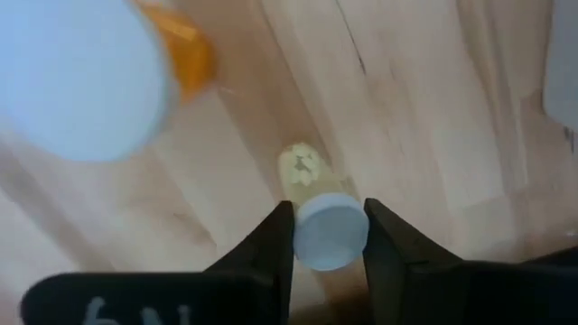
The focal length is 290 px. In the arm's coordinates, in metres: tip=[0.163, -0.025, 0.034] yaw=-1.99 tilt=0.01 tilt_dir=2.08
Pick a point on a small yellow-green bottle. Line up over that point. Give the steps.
Small yellow-green bottle: at (312, 181)
Spot straight below the gripper: (320, 213)
Offset right in the image ≈ -0.001 m
Offset up in the image ≈ 0.008 m
Image right, in the arm's axes = (cos(yaw), sin(yaw)) = (cos(-1.99), sin(-1.99)) = (-0.407, -0.913)
Image up, in the arm's axes = (-sin(yaw), cos(yaw)) = (0.913, -0.407)
Move = offset right × image right + offset up × image up = -0.001 × (-0.407, -0.913) + 0.008 × (0.913, -0.407) = (0.008, -0.002) m
New position = tip + move = (0.163, -0.025) + (0.008, -0.002) = (0.171, -0.027) m
Length of the move = √(0.008² + (-0.002)²) = 0.008 m
Lined up before the move (within 0.02 m)? 0.008 < 0.02, so yes
